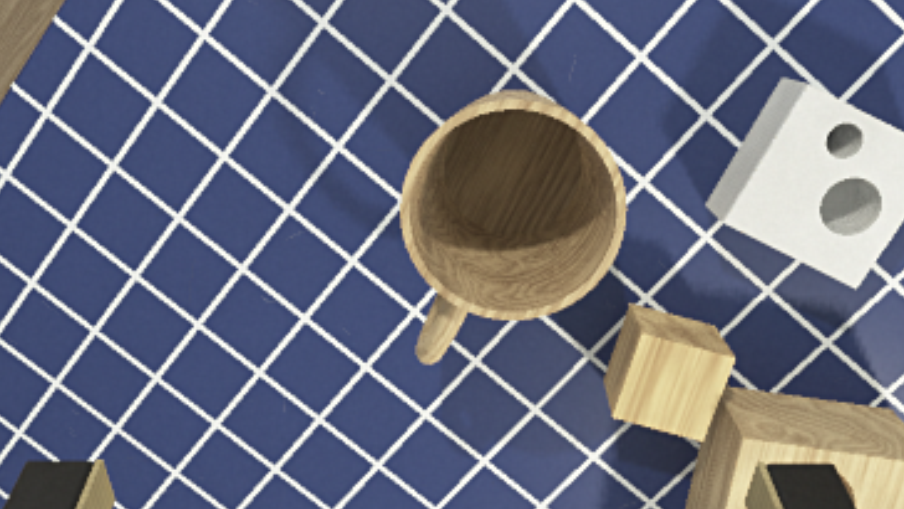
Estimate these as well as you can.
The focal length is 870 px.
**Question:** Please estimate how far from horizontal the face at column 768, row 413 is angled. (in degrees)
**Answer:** 90

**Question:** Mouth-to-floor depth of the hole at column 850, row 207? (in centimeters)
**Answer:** 2.5

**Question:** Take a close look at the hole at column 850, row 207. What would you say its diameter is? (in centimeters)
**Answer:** 2.4

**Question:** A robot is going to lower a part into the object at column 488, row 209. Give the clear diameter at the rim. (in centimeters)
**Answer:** 7.2

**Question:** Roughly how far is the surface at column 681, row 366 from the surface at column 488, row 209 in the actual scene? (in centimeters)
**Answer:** 11.2

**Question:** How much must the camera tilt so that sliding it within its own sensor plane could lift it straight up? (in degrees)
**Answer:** 74

